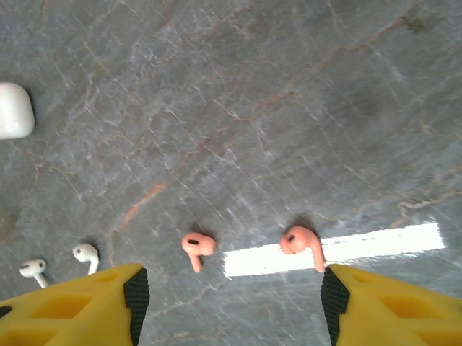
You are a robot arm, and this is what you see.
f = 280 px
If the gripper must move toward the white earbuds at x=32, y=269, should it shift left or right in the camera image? Left
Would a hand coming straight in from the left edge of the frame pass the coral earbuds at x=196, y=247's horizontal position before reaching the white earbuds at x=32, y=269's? No
